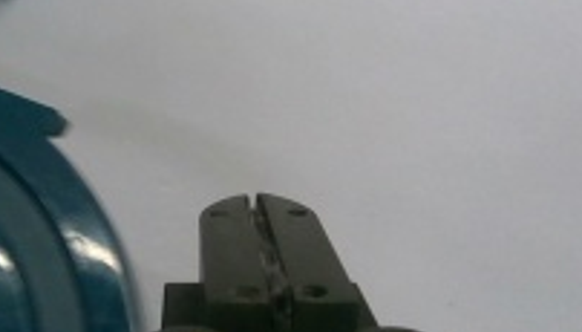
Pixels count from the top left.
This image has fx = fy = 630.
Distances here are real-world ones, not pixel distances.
Please determine how far apart point (188, 4) and point (404, 142) are. Round it.
=> 10 cm.
What's the distance from my viewpoint to point (436, 36)? Round it.
=> 25 cm.
At what distance from the camera does point (182, 119) appear? Round it.
=> 22 cm.
Distance from point (436, 36) to point (505, 319)? Round it.
=> 11 cm.
